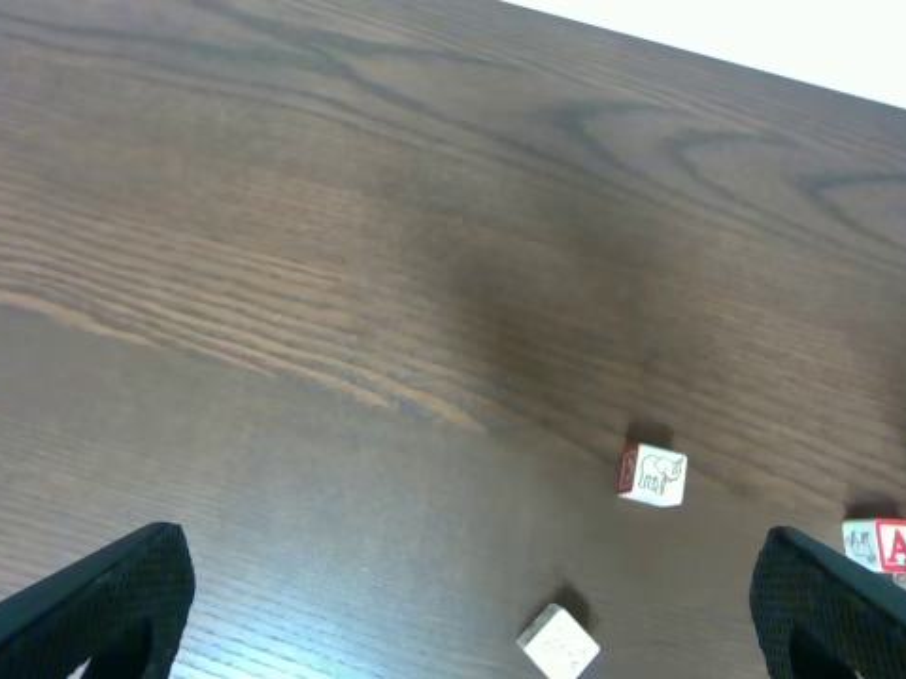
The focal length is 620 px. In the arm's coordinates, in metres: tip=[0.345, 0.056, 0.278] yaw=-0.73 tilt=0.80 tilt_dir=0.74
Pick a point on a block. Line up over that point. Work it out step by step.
Block: pixel (654, 464)
Where the gripper would land: (412, 556)
Offset right in the picture ≈ 0.139 m
Offset up in the picture ≈ 0.053 m
Picture right, in the arm's axes = (cos(yaw), sin(yaw)) = (cos(-0.73), sin(-0.73)) = (0.745, -0.667)
Picture up, in the arm's axes = (-sin(yaw), cos(yaw)) = (0.667, 0.745)
Move = offset right × picture right + offset up × picture up = 0.139 × (0.745, -0.667) + 0.053 × (0.667, 0.745) = (0.139, -0.053) m
Goal = tip + move = (0.345, 0.056) + (0.139, -0.053) = (0.484, 0.003) m
Length of the move = √(0.139² + (-0.053)²) = 0.149 m
Already lined up (within 0.02 m)? 0.149 ≥ 0.02, so no
